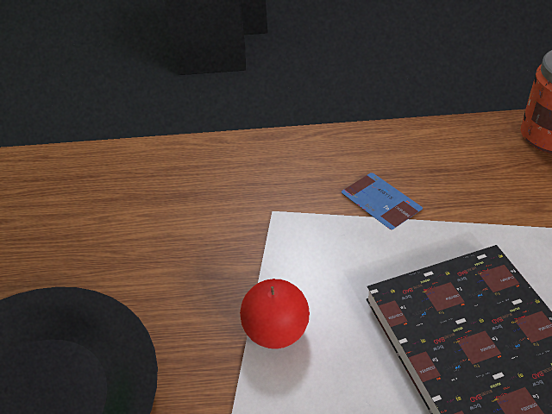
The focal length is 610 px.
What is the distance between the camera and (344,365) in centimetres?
58.3

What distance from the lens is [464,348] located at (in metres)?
0.56

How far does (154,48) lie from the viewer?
2.27m

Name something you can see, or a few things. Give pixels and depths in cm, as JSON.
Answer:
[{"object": "card", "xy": [381, 201], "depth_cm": 73.6}]

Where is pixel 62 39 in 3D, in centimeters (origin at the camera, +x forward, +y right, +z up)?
(235.4, -81.9, 64.4)

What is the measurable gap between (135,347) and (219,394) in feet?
0.31

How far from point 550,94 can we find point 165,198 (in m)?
0.48

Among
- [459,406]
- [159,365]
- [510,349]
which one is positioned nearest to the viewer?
[459,406]

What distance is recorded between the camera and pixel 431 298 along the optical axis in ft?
1.99

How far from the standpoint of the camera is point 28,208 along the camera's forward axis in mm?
766

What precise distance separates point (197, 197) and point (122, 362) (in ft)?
0.79

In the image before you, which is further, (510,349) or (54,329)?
(54,329)

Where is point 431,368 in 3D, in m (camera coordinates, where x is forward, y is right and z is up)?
(0.551, 0.140, -0.145)

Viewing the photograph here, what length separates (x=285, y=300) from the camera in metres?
0.57

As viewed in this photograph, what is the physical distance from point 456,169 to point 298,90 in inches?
51.20

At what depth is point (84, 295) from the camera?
634 mm

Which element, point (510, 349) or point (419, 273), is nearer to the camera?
point (510, 349)

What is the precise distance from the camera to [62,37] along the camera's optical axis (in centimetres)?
236.4
